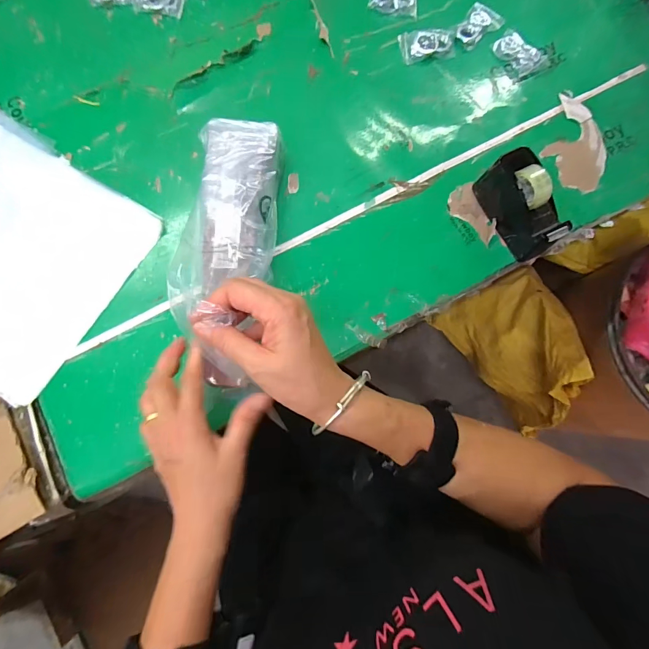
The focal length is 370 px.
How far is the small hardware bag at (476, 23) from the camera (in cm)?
51.2
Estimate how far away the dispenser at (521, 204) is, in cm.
42.1
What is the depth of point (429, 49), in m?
0.50
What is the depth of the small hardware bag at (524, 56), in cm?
50.1
